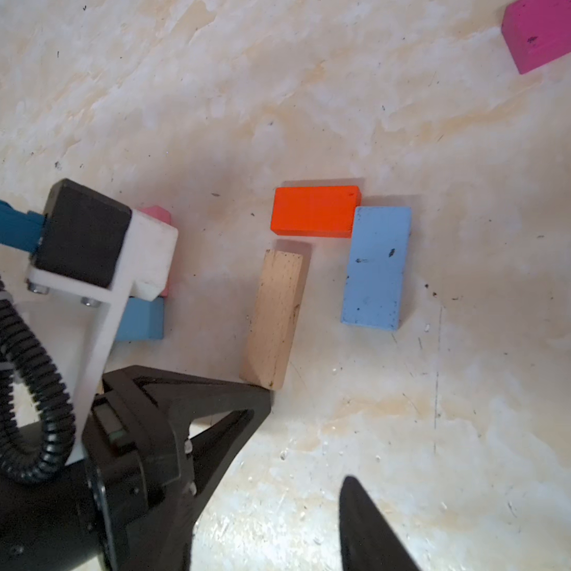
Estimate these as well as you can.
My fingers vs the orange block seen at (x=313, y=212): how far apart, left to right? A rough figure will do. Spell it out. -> right by thirty millimetres
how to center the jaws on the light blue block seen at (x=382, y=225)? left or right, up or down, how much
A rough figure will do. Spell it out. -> right by sixty-four millimetres, up by forty millimetres
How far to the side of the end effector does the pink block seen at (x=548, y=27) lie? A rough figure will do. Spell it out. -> right by one hundred thirty-five millimetres
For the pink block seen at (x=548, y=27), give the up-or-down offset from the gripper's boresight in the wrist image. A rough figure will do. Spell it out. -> up by one hundred twenty-three millimetres
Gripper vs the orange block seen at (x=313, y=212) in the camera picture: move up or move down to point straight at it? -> up
